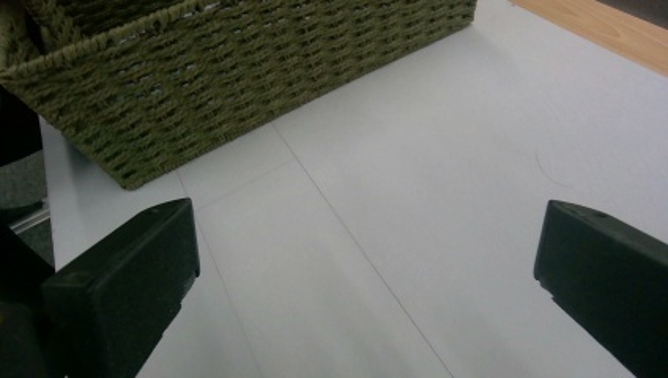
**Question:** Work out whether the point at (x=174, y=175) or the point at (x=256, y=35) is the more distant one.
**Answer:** the point at (x=174, y=175)

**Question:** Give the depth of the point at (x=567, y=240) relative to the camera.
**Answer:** 79 mm

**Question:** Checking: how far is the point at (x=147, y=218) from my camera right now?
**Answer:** 78 mm

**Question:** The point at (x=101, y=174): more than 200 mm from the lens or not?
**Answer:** yes

